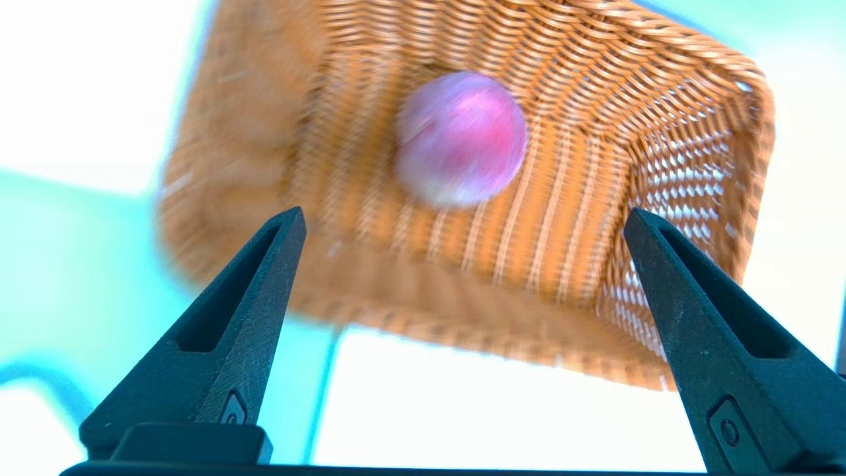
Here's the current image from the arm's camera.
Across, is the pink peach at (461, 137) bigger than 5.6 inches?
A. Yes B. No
B.
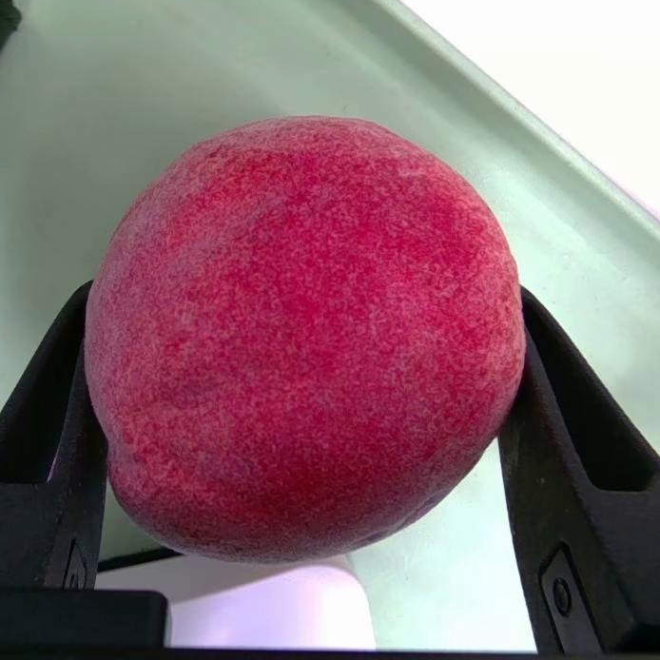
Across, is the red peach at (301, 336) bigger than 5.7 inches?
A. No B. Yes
A.
